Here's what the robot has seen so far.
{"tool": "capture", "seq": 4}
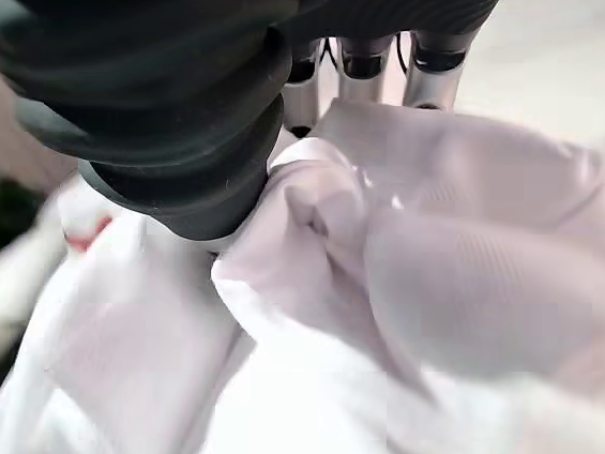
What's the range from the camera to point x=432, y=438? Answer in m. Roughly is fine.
0.08m

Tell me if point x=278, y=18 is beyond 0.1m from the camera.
Nope

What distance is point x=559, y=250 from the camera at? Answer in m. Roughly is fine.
0.09m

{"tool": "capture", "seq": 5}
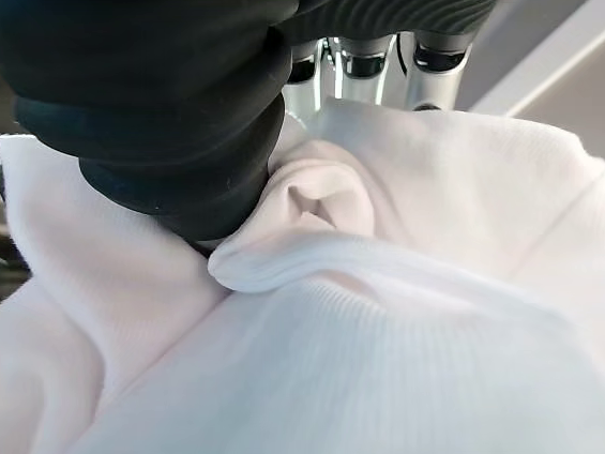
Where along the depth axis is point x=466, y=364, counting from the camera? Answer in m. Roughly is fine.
0.07m

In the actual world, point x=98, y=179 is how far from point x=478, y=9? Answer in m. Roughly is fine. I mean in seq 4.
0.09m

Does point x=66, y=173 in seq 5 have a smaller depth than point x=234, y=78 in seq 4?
Nope

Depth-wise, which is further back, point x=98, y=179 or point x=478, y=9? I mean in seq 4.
Point x=478, y=9

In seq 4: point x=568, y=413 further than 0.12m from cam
Nope

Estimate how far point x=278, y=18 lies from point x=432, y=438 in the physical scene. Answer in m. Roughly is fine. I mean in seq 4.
0.09m

